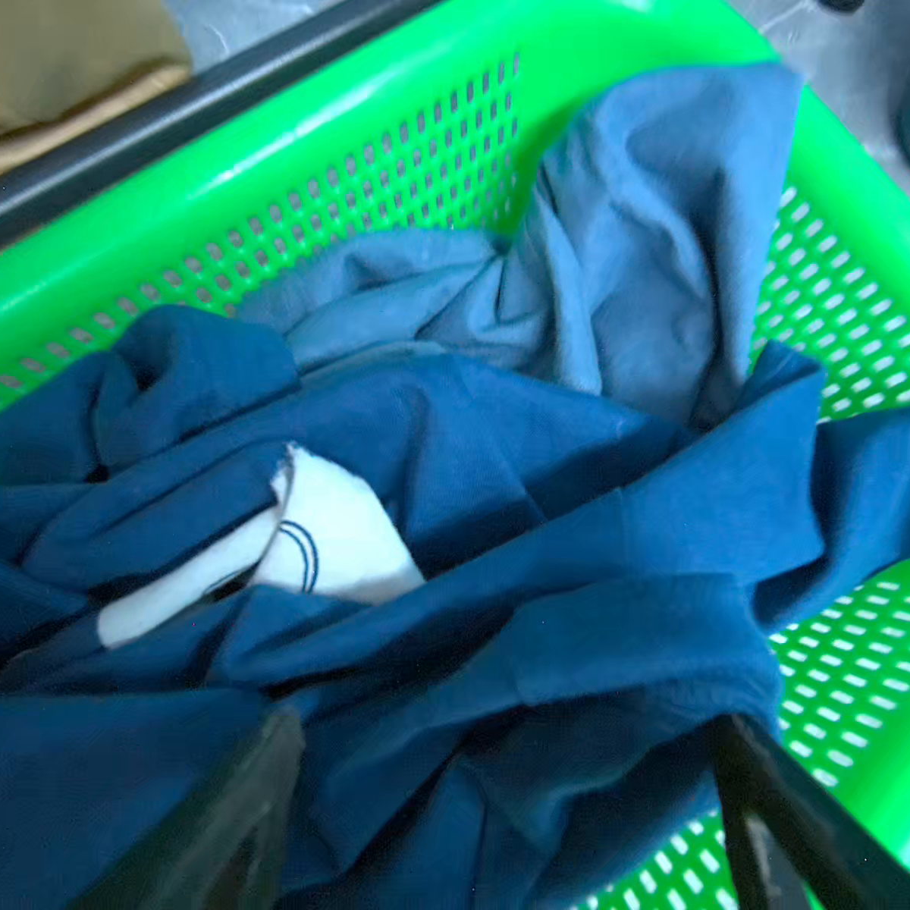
**With 12 o'clock as straight ahead, which is closer to the direction of the slate-blue t-shirt located at (647, 236) for a viewer in front of the camera looking back at it: 3 o'clock or 9 o'clock?
A: 3 o'clock
B: 9 o'clock**
B

**Would panning the wrist camera slightly right bring the slate-blue t-shirt located at (647, 236) nearer the image centre?
A: no
B: yes**
B

